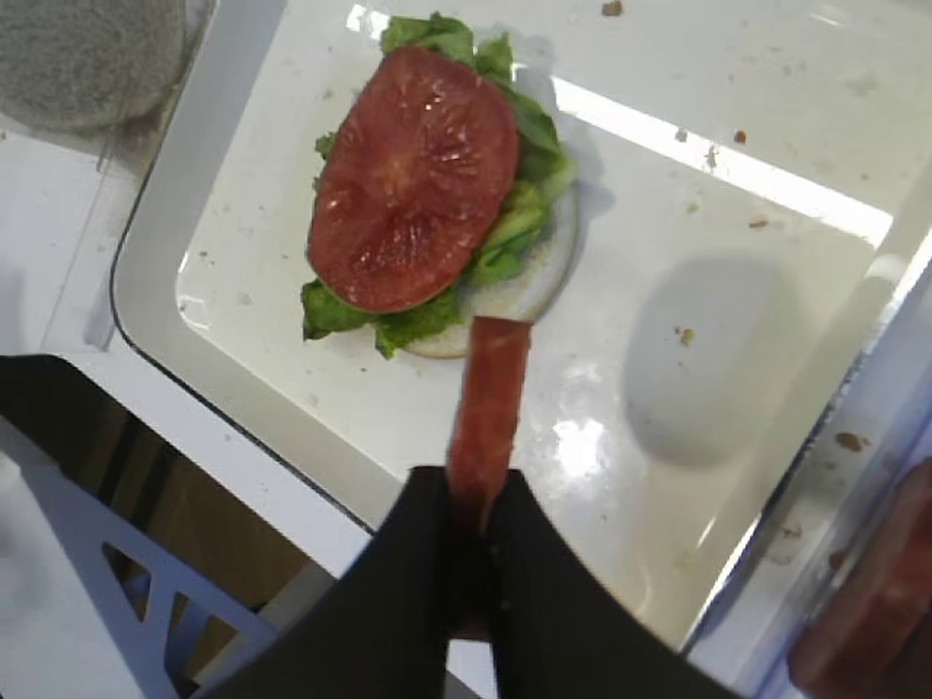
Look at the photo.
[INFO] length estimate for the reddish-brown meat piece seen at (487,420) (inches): 1.2
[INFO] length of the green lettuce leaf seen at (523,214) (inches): 1.3
